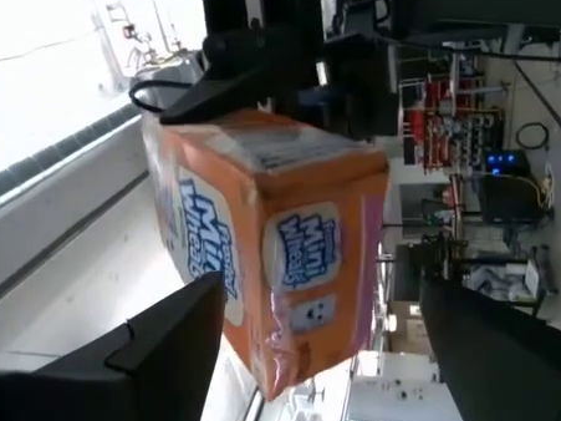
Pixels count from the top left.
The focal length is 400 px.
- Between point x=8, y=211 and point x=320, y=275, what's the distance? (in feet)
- ~7.7ft
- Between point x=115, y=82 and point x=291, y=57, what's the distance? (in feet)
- ~11.0ft
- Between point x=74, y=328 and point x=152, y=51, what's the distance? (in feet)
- ~7.1ft
